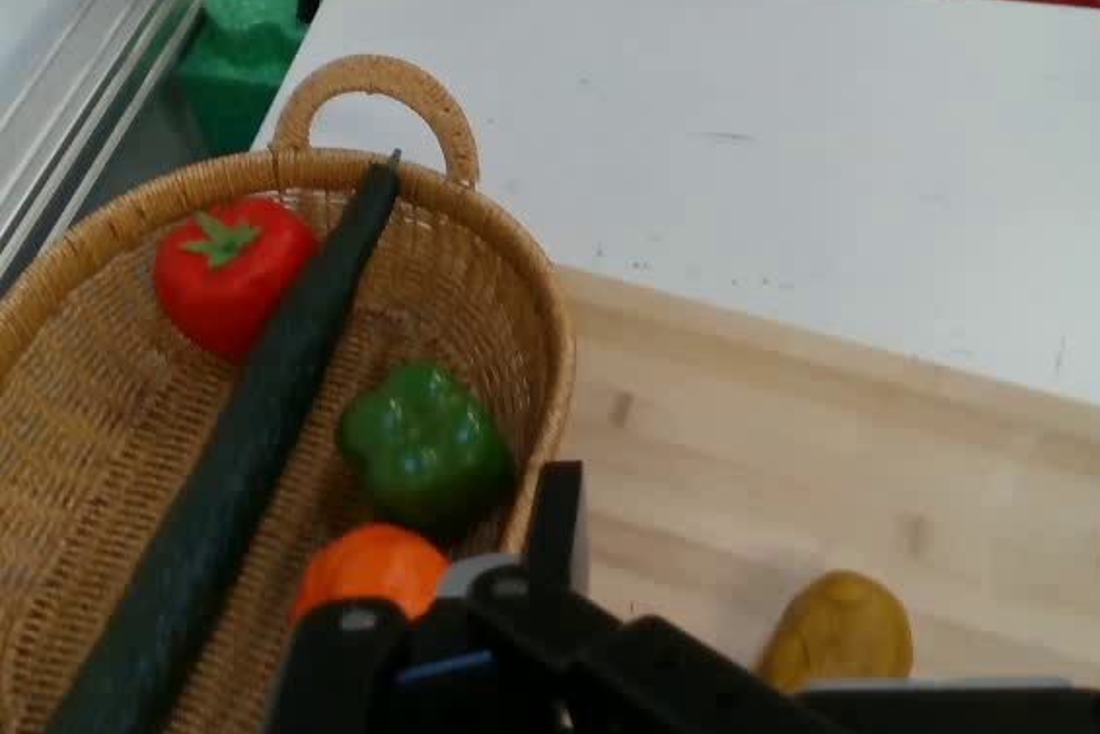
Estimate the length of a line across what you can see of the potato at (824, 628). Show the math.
Real size: about 5.6 cm
Edge pixels: (769, 637), (908, 617)
Size in the image = sqrt((908 - 769)^2 + (637 - 617)^2) = 140 px
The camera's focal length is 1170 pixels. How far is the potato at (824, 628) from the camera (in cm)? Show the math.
Distance from the camera = focal length * real size / size in the image = 1170 * 5.6 / 140 = 46.8 cm
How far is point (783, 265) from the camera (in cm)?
65.5
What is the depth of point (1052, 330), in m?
0.628
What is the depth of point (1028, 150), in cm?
71.6
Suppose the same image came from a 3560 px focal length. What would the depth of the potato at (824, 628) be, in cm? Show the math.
Distance from the camera = focal length * real size / size in the image = 3560 * 5.6 / 140 = 142.4 cm
